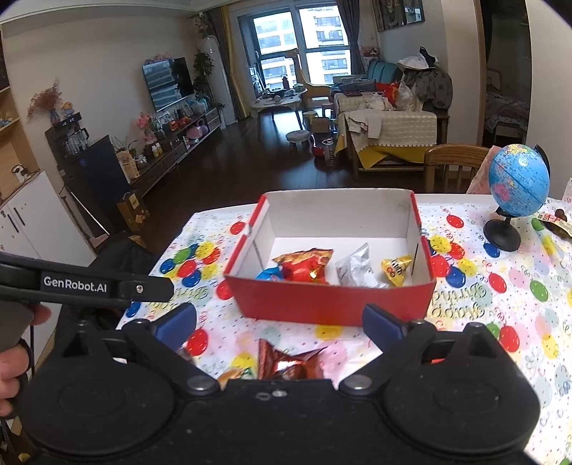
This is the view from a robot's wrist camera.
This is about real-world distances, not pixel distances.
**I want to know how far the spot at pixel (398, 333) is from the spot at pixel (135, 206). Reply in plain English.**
They're about 2.47 metres apart.

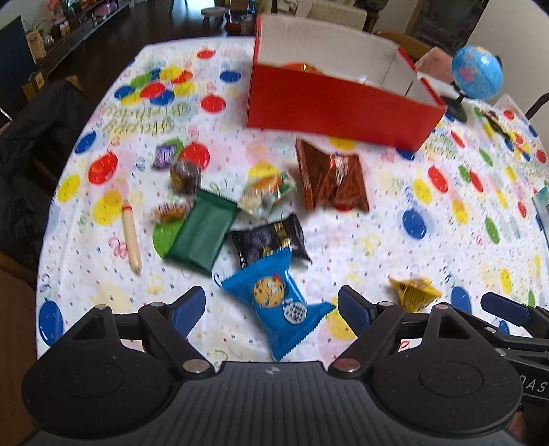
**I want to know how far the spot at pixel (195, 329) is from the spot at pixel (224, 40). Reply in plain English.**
They're about 0.57 metres apart.

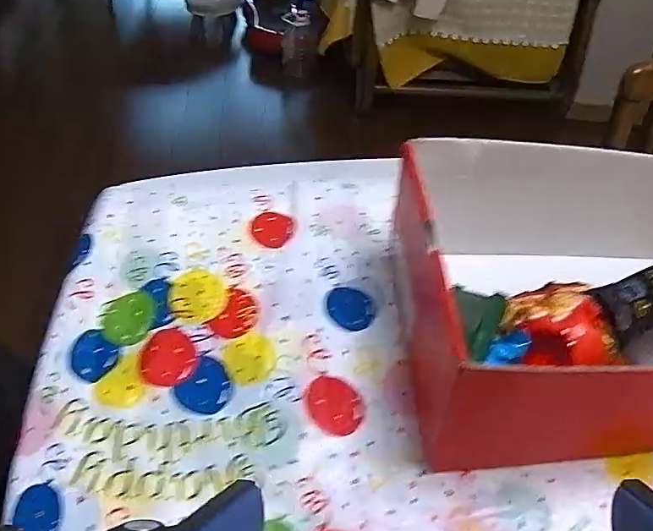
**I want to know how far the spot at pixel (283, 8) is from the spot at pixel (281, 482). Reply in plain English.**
They're about 2.62 metres apart.

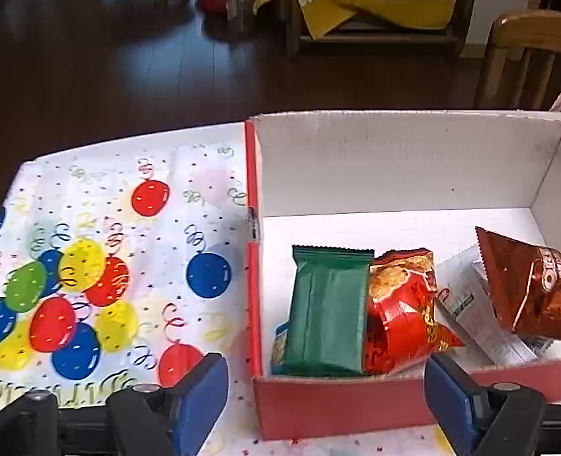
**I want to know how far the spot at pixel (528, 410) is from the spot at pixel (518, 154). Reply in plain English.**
They're about 0.37 metres apart.

